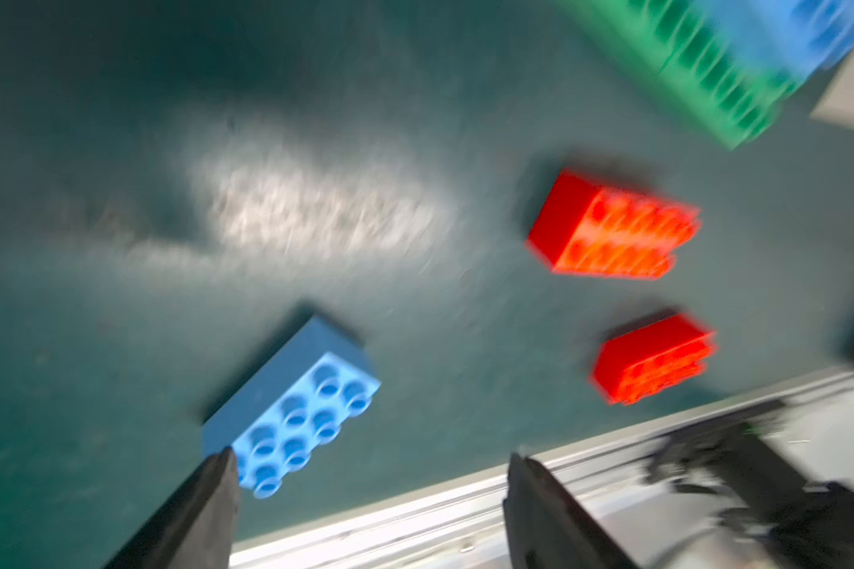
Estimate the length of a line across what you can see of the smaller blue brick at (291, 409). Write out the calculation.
Actual size ~ 3.6 cm
Edge pixels: (255, 372), (325, 443)
Size in the image = sqrt((325 - 255)**2 + (443 - 372)**2) = 100 px
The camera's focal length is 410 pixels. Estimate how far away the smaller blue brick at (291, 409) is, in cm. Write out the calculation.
Depth = focal length * actual size / size in the image = 410 * 3.6 / 100 = 14.8 cm
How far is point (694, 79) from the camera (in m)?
0.124
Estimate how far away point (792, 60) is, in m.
0.111
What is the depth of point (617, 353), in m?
0.234
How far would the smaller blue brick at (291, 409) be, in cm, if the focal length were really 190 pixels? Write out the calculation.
Depth = focal length * actual size / size in the image = 190 * 3.6 / 100 = 6.8 cm
